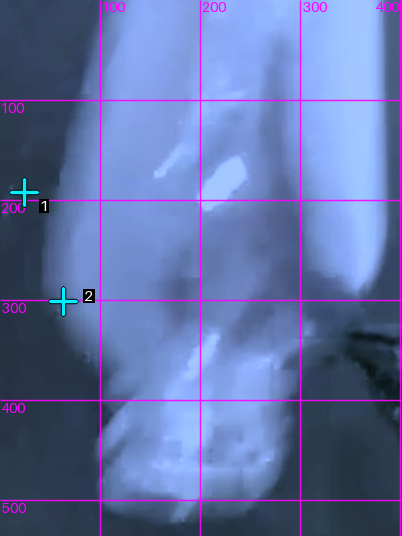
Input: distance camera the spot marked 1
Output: 12.5cm
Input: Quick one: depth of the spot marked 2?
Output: 12.0cm
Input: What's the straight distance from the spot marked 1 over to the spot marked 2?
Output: 1.7cm
